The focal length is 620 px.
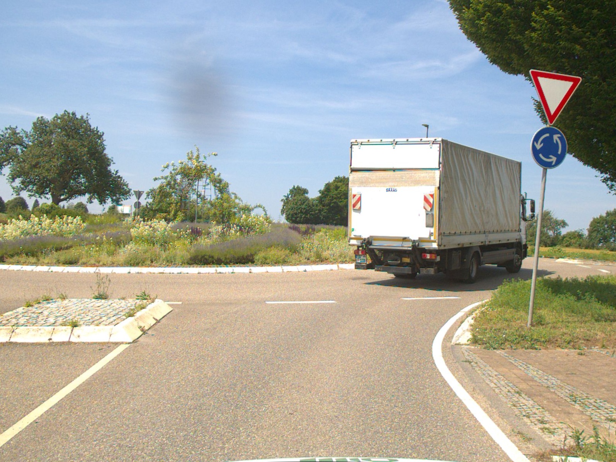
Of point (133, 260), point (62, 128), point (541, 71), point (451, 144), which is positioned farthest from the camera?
point (62, 128)

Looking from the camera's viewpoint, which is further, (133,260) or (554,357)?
(133,260)

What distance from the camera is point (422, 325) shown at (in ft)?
32.4

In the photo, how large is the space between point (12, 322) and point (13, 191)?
2799 inches

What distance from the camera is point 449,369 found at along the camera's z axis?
699 cm

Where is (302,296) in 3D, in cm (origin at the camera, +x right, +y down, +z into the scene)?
(-12, 136, 1354)

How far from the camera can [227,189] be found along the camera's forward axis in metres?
29.3

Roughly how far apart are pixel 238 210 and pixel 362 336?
20.0 metres

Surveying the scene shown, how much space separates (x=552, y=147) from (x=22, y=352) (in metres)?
7.71

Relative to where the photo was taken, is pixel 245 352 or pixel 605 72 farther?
pixel 605 72

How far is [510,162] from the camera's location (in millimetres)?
19894

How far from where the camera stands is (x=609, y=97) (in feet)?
32.2

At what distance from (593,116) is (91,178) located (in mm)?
62701

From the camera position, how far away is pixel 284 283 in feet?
53.2

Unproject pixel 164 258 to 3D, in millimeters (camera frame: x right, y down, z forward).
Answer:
(-4578, 840, 19847)

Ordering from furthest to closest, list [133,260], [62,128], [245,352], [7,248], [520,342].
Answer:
[62,128], [7,248], [133,260], [520,342], [245,352]

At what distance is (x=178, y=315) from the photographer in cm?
1050

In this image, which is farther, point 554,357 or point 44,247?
point 44,247

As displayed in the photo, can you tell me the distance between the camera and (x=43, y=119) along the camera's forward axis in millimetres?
68236

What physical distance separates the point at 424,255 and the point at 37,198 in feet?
211

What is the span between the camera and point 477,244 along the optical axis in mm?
17434

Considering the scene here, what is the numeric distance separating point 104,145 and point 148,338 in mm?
63464

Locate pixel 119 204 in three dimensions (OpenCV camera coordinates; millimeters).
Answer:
(-21707, -2942, 71694)
